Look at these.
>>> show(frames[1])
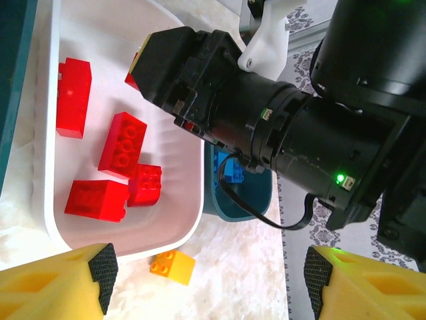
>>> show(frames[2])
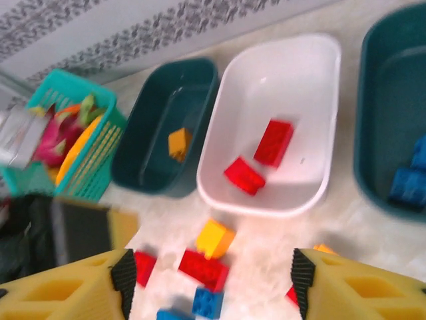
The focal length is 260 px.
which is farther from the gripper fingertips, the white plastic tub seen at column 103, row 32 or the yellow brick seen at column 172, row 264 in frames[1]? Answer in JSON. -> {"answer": "white plastic tub"}
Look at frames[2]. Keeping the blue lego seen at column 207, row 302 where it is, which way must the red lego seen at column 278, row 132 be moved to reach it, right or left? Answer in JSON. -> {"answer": "left"}
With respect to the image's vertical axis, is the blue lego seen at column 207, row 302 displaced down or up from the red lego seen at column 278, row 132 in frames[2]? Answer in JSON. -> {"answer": "down"}
